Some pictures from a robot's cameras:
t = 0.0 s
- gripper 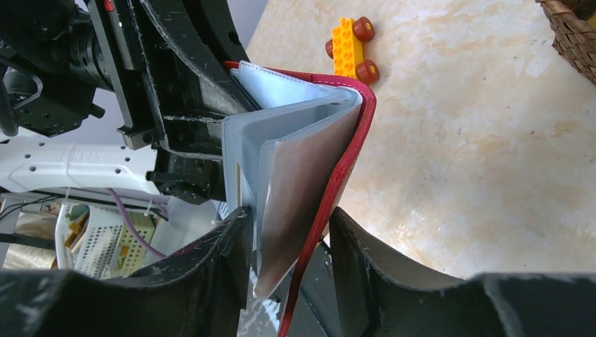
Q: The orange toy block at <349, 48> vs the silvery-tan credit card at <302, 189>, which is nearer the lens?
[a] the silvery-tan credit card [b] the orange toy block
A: a
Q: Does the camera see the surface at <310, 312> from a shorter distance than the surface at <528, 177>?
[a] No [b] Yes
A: a
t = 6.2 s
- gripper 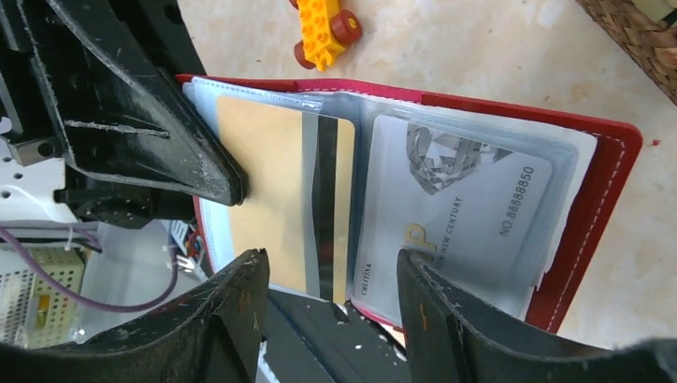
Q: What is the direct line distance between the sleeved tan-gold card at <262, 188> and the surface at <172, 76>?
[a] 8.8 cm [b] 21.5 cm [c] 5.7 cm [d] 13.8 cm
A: c
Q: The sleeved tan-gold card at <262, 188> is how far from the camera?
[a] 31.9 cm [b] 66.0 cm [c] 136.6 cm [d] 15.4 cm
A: d
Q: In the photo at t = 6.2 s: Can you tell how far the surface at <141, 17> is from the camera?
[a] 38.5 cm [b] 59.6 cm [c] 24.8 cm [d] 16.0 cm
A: d
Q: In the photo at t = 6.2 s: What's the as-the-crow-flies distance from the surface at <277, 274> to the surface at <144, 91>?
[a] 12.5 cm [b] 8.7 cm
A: b
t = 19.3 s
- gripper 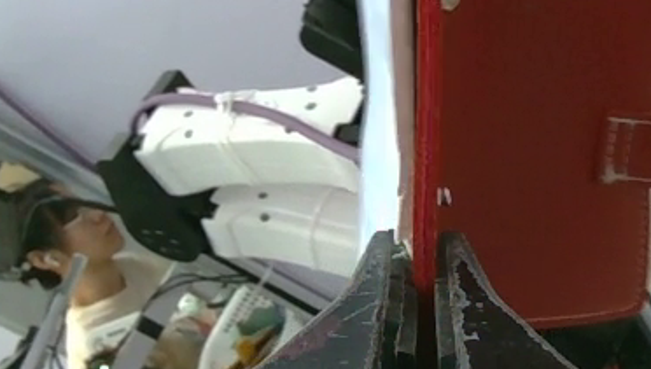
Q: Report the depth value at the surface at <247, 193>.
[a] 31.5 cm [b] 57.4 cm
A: b
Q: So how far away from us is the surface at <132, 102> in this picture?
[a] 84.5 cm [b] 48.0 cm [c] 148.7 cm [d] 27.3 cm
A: a
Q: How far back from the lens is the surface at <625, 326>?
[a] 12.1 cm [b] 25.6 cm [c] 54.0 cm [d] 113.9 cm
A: c
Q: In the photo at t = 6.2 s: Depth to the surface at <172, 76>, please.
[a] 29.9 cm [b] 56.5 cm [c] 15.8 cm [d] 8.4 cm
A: c
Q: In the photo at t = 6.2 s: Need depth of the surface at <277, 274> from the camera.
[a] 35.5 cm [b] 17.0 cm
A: b
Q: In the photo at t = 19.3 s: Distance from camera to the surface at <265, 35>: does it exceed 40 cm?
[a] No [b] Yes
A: b
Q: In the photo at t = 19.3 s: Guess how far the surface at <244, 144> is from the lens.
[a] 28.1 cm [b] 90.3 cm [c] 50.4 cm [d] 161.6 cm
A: c
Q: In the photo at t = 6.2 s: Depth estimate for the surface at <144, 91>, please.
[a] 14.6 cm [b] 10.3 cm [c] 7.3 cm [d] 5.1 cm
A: a
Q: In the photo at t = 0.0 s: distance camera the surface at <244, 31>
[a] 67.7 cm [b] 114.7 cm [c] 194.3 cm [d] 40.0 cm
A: a
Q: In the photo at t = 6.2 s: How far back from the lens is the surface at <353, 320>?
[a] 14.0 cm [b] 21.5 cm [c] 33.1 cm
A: c
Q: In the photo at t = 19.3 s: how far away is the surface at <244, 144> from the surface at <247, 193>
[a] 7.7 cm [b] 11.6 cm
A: a
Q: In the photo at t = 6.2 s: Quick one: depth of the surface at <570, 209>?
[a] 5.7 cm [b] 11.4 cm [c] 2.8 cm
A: b
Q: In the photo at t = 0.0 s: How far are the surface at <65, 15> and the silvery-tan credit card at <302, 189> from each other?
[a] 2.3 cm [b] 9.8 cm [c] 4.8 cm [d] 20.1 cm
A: d
